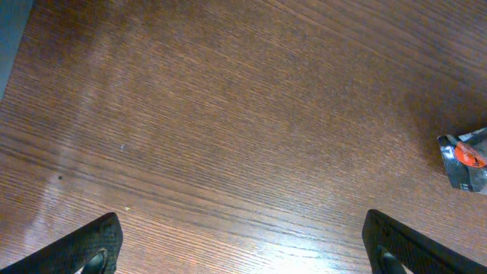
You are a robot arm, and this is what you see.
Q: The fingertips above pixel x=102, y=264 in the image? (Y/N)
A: Y
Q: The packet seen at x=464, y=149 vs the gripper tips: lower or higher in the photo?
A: higher
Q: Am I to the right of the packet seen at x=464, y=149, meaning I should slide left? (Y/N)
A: N
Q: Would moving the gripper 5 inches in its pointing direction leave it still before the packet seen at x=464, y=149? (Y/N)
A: N
